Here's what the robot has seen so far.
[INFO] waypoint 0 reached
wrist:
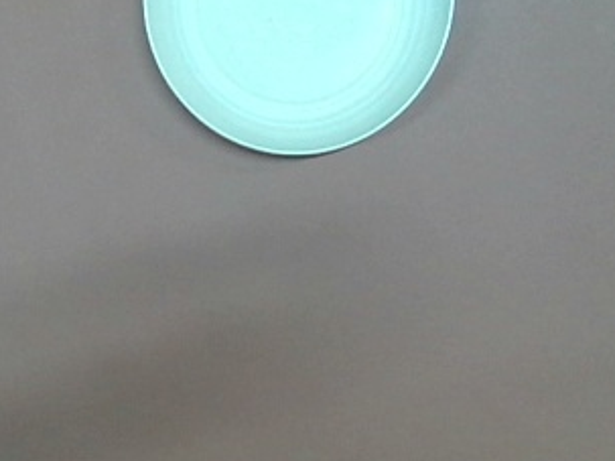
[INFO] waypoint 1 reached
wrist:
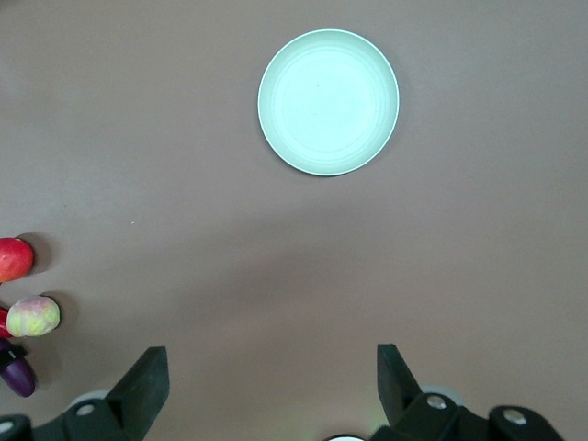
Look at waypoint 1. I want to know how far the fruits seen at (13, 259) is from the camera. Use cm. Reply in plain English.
60.4 cm from the camera.
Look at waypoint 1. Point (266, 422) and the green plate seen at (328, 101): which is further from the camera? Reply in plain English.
Point (266, 422), by depth.
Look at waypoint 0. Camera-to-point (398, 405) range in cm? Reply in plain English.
64.4 cm from the camera.
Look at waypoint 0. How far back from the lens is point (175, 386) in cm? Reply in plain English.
About 63.3 cm.
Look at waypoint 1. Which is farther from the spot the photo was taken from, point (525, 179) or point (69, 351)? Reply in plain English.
Point (69, 351) is farther.
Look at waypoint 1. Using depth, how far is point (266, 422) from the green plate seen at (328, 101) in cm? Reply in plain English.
Roughly 61.4 cm.
